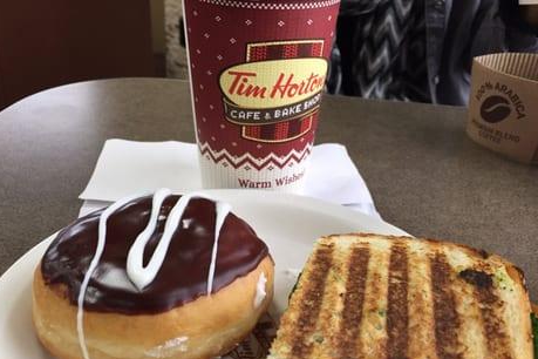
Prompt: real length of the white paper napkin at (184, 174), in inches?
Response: Probably 6.1 inches.

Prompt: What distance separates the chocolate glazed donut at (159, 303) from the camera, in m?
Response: The depth is 0.341 meters.

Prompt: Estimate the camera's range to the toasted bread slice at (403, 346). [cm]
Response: I'd say 34.6 centimeters.

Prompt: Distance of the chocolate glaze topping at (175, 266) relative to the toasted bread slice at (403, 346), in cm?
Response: Straight line: 9.6 centimeters.

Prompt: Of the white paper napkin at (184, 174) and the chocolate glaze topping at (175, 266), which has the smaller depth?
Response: Should be the chocolate glaze topping.

